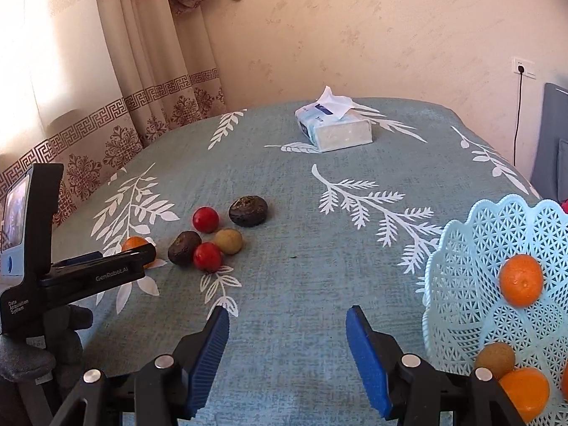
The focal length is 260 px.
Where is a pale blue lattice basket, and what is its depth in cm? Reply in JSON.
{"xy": [466, 327], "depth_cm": 13.7}
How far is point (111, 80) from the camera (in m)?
0.46
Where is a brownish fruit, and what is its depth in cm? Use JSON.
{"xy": [228, 239], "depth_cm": 23.5}
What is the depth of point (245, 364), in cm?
16.0
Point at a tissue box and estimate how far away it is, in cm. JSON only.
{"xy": [328, 131], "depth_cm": 34.6}
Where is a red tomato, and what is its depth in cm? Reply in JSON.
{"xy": [207, 257], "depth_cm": 22.3}
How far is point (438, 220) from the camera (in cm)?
22.6
